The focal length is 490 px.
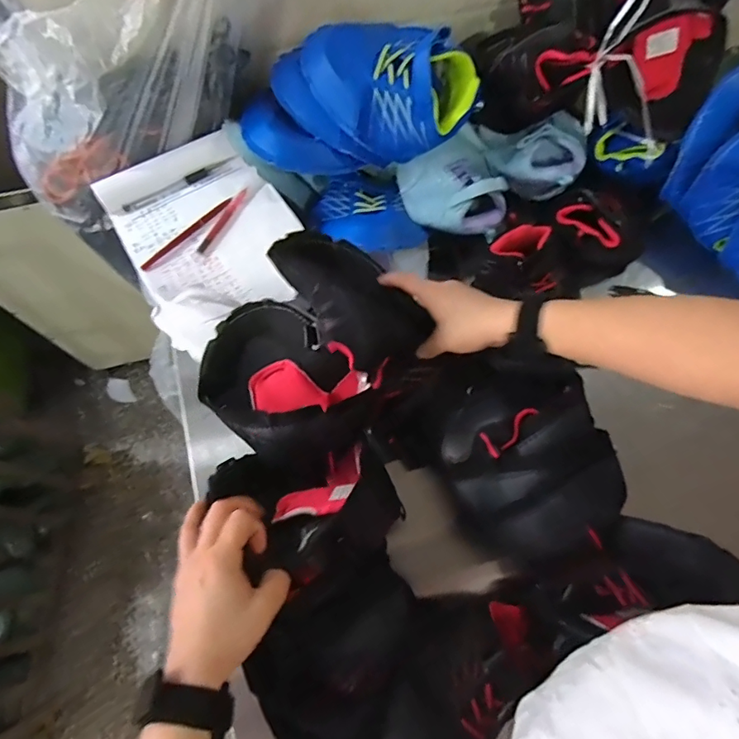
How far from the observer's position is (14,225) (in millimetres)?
910

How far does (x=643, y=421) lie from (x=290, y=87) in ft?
1.886

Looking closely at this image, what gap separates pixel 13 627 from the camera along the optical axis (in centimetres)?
100.6

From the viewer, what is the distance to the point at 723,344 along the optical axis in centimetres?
32.3

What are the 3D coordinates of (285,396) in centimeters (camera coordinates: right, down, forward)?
(-8.5, 2.7, 49.5)

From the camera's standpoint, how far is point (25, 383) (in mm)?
1290

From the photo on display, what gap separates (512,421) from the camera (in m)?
0.459

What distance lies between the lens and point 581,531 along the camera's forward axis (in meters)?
0.431

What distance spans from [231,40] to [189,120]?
10.3 centimetres

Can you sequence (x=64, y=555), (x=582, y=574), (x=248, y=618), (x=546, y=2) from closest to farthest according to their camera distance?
(x=248, y=618) < (x=582, y=574) < (x=546, y=2) < (x=64, y=555)

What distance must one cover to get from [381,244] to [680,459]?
410 millimetres

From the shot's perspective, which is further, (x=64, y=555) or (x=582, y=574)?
(x=64, y=555)

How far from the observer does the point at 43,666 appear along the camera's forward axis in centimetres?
108.1

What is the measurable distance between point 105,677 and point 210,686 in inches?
47.93

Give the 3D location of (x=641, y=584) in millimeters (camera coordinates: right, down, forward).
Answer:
(244, 193, 441)

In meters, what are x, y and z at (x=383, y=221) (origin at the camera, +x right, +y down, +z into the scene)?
(0.018, -0.188, 0.622)

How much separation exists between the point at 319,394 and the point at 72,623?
1.145 metres

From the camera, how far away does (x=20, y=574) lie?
101.3 cm

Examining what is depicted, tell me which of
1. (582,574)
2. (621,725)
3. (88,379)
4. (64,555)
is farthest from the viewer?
(88,379)

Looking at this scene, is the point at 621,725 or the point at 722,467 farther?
the point at 722,467

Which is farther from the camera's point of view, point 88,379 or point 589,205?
point 88,379

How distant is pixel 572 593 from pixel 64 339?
4.190ft

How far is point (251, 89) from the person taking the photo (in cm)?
65.5
